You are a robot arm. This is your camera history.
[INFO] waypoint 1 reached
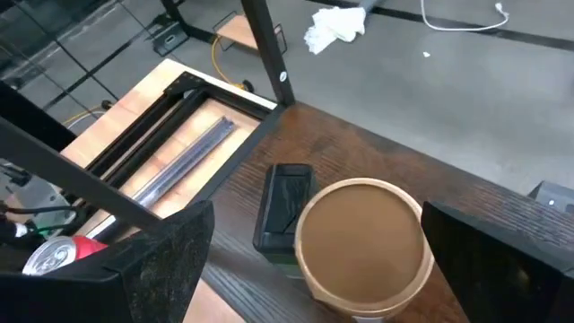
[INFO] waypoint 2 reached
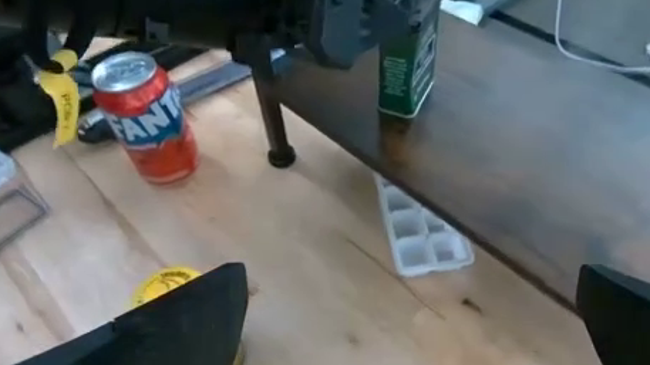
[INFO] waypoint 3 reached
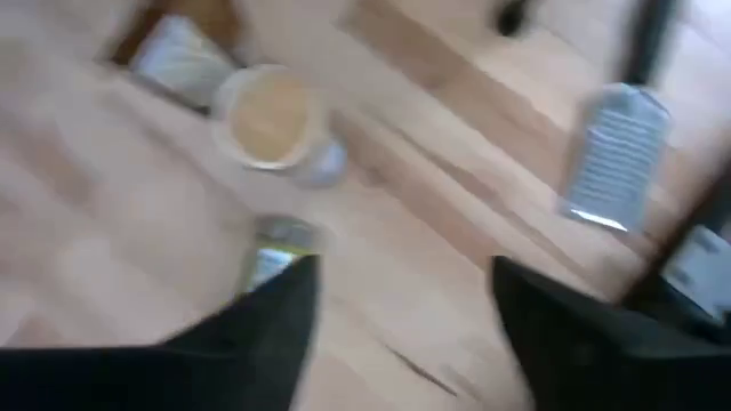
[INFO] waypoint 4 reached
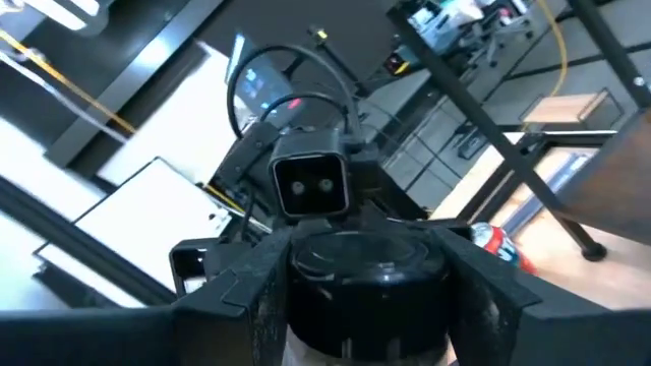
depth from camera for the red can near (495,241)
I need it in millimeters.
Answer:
482
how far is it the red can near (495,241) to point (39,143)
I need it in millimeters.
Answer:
4171
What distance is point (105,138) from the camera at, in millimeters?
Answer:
3416
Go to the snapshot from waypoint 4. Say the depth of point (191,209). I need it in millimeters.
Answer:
3333
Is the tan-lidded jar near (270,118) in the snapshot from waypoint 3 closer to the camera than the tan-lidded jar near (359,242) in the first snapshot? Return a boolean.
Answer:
false
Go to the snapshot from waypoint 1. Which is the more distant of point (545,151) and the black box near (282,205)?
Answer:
point (545,151)
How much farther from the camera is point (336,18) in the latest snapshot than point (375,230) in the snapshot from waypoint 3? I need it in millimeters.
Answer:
2861
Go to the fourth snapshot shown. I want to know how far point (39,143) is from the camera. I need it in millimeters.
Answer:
3206
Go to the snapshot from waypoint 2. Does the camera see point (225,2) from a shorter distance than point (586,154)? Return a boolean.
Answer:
true
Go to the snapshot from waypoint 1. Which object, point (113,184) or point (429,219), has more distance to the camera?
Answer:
point (113,184)
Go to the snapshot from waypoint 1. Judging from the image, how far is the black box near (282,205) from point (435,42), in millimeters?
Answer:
1785
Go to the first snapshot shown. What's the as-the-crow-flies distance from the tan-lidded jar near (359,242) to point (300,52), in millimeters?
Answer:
1854
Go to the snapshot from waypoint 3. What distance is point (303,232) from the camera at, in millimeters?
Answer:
314
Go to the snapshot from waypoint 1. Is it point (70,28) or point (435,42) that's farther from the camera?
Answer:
point (70,28)
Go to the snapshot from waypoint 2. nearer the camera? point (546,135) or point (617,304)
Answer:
point (617,304)
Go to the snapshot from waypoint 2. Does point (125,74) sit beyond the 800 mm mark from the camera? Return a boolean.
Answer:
false
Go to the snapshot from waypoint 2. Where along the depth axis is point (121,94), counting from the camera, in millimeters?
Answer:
414
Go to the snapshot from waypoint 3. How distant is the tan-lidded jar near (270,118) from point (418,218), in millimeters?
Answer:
154
